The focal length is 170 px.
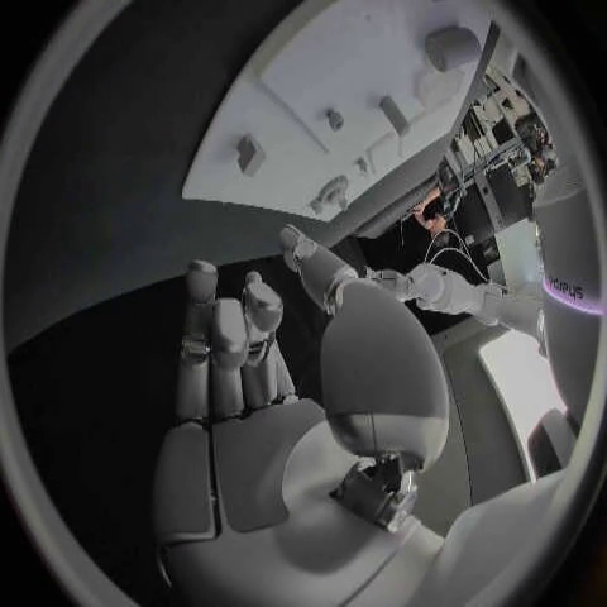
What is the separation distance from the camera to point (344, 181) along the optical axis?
26.1cm

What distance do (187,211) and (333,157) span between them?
7.69 inches

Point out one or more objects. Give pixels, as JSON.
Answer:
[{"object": "board", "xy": [304, 128]}]

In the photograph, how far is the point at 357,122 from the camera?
151mm

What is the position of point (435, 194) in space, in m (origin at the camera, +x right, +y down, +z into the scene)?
(1.243, -0.790, 1.141)

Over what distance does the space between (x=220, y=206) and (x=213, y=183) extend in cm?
4.7

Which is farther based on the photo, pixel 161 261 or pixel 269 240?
pixel 269 240

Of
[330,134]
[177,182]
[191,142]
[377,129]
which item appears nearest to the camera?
[191,142]

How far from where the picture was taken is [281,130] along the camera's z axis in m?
0.129

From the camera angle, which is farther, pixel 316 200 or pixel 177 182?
pixel 316 200

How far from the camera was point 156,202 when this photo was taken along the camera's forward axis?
0.118 metres

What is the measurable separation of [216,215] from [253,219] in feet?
0.238

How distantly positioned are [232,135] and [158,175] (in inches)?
2.66

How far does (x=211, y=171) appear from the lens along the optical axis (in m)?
0.128

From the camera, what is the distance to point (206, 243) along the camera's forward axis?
237 mm

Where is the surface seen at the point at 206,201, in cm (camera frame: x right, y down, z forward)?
(-10.5, -9.2, 16.5)

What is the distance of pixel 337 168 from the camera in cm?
23.6

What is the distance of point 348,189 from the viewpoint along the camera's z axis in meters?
0.327
